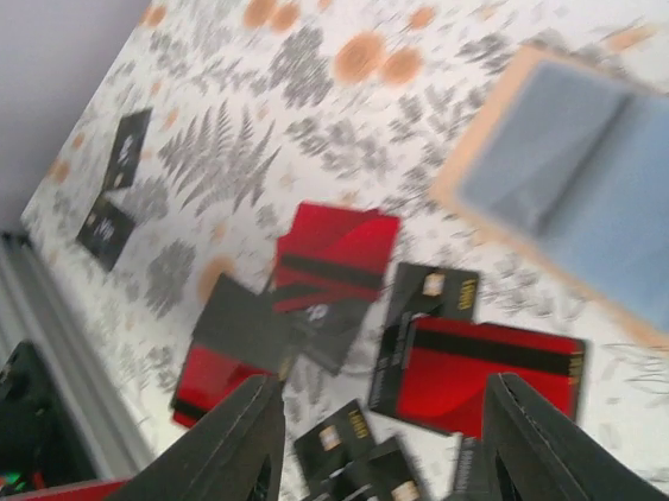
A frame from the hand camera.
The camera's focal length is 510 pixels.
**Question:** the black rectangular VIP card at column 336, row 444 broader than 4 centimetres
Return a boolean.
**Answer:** false

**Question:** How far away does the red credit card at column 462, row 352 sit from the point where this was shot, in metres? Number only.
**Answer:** 0.263

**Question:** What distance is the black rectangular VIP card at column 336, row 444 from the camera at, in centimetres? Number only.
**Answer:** 28.4

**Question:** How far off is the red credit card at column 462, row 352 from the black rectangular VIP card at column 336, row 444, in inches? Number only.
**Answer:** 3.6

